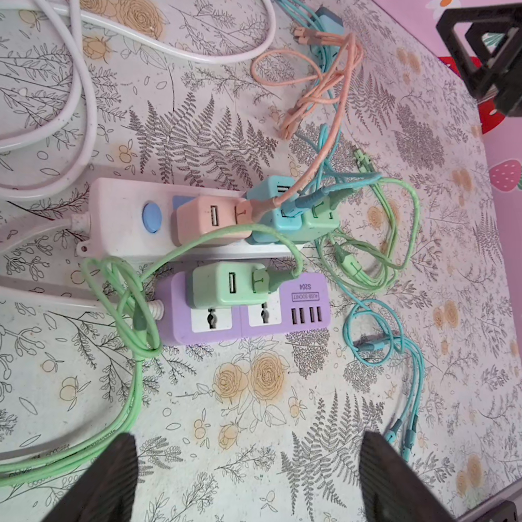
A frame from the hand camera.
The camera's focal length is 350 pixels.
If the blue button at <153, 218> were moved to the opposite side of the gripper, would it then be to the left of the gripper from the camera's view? no
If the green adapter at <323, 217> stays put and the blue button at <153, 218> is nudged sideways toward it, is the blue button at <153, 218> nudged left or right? right
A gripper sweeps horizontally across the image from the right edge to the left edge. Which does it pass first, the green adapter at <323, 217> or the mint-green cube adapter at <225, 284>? the green adapter
